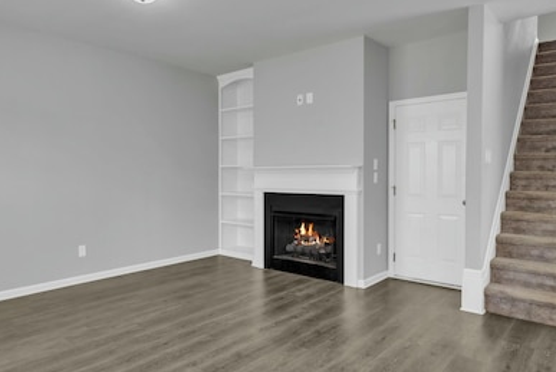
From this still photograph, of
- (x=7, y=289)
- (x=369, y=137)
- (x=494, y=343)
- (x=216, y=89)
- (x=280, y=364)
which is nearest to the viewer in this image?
(x=280, y=364)

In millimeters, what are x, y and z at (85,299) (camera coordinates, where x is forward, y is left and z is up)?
(3860, 1927, -1134)

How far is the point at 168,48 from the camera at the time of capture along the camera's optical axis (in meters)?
4.72

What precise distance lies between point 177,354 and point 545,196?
389cm

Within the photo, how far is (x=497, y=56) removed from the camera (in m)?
4.28

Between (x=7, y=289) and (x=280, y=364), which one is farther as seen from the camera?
(x=7, y=289)

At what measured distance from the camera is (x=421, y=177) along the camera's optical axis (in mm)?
4857

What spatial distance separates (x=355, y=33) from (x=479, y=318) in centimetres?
296

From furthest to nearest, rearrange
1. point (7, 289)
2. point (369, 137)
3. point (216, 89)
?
1. point (216, 89)
2. point (369, 137)
3. point (7, 289)

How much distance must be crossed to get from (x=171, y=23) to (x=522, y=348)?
398cm

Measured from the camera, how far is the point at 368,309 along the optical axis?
3.88 metres

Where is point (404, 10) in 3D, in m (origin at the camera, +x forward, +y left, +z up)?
(3.87, -1.11, 1.58)

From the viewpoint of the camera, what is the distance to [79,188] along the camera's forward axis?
440 cm

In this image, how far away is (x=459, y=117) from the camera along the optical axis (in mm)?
4607

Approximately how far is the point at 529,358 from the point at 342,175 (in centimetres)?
233

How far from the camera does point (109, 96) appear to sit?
4.69 m

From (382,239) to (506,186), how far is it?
54.2 inches

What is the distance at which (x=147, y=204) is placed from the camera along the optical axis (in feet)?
16.9

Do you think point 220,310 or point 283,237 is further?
point 283,237

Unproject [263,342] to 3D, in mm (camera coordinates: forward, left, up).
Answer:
(3022, 121, -1152)

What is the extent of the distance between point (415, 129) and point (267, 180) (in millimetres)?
1840

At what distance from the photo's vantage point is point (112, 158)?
186 inches

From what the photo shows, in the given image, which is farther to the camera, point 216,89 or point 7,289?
point 216,89
